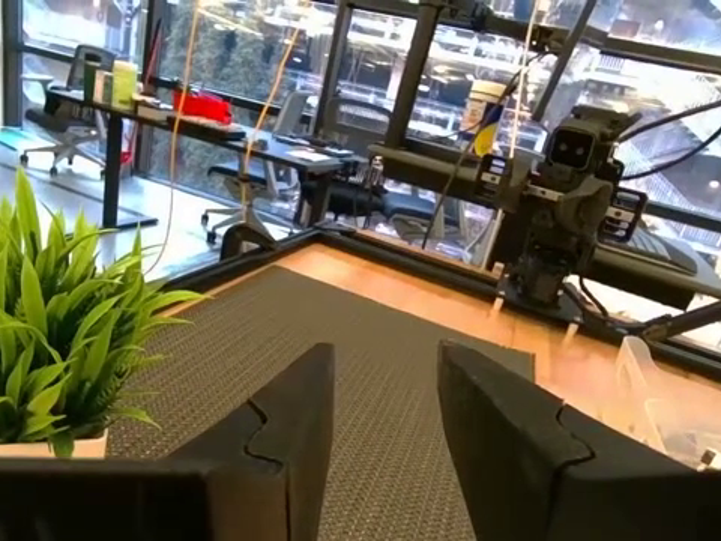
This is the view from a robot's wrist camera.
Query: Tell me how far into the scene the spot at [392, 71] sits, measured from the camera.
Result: 292.6 centimeters
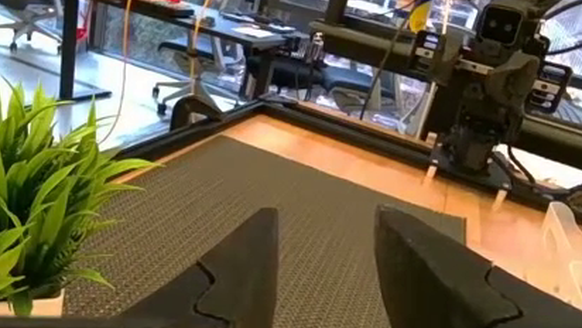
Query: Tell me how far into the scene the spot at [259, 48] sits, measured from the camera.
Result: 220.5 centimeters
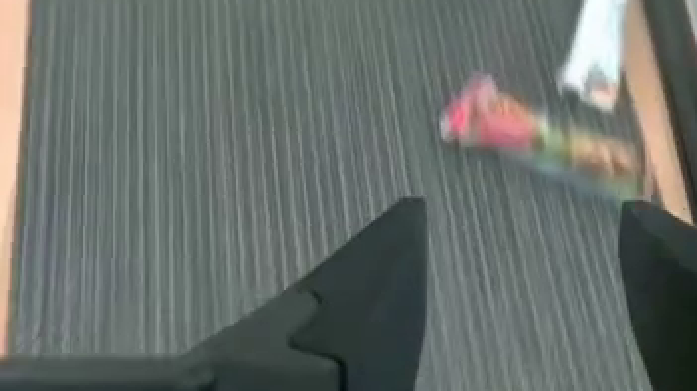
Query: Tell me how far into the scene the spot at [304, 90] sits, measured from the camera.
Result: 39.2 centimeters
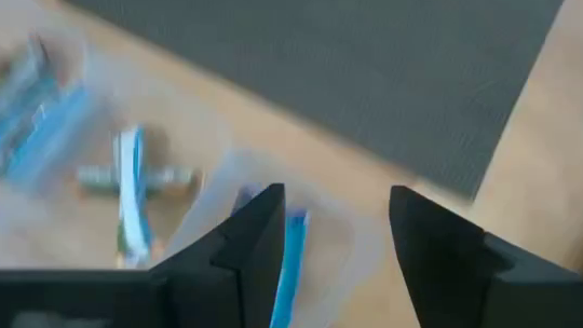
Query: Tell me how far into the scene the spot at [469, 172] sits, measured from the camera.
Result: 33.0 centimeters
